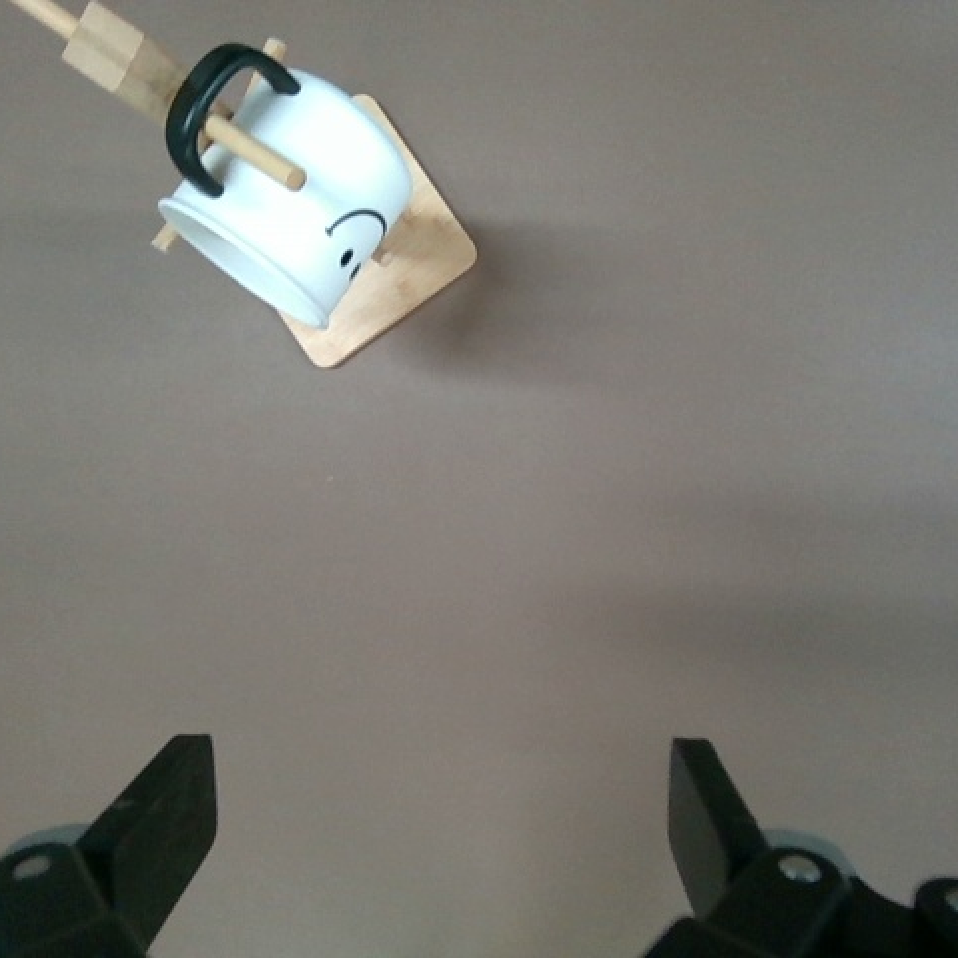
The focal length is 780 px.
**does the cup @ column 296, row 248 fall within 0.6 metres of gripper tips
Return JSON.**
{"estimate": true}

